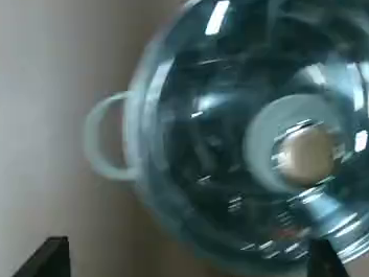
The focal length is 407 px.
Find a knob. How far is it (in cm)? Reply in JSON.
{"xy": [301, 154], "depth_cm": 24.3}
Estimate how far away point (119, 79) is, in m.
0.425
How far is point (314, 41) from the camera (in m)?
0.341
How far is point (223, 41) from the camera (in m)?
0.330
